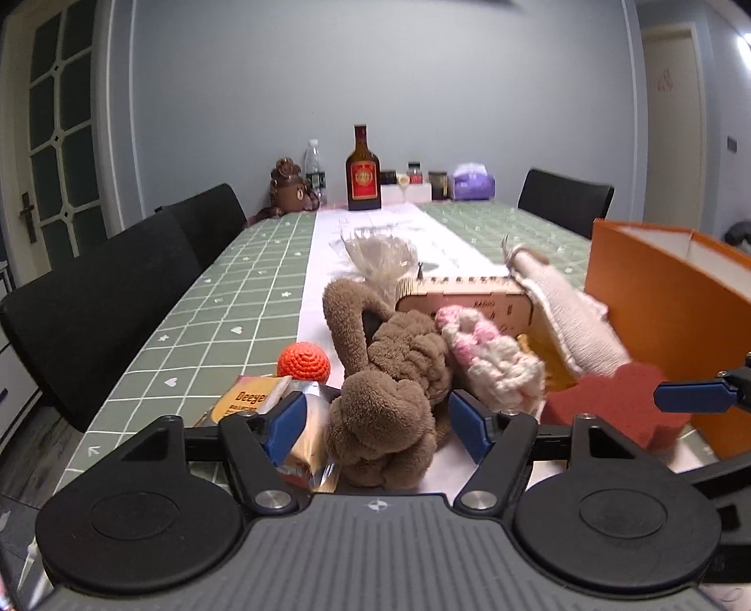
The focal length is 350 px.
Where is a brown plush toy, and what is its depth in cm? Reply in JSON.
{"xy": [385, 400], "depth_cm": 15.9}
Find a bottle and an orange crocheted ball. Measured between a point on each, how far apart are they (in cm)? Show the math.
Bottle: at (362, 174), depth ≈ 94.3 cm
Orange crocheted ball: at (302, 360), depth ≈ 25.2 cm
Gap across the image ≈ 42.8 cm
Depth gap = 94.3 - 25.2 = 69.1 cm
Total distance = √(gap across the image² + depth gap²) = √(42.8² + 69.1²) = 81.3 cm
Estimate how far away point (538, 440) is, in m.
0.090
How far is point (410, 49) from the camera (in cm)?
93.3
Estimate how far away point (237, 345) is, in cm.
35.5
